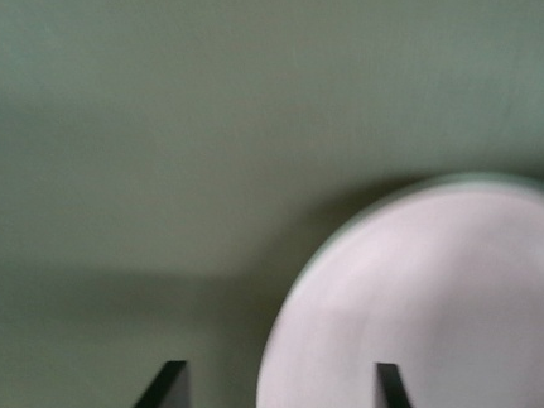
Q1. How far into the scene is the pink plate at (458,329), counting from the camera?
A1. Roughly 229 mm from the viewpoint.

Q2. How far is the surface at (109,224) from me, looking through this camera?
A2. That's 237 mm.

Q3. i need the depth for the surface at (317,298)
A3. Looks like 219 mm.

